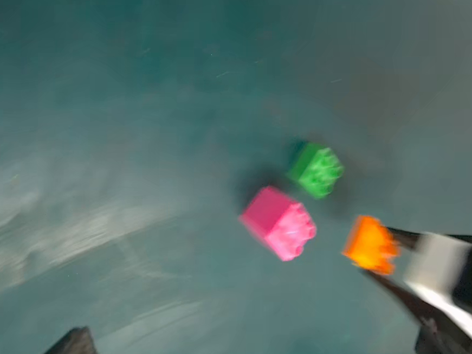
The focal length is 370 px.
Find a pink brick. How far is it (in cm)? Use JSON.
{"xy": [276, 218], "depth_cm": 26.3}
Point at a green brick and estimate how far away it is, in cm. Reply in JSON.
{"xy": [315, 171], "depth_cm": 30.1}
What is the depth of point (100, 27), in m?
0.201
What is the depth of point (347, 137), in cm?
34.5
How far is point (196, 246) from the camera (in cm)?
26.8
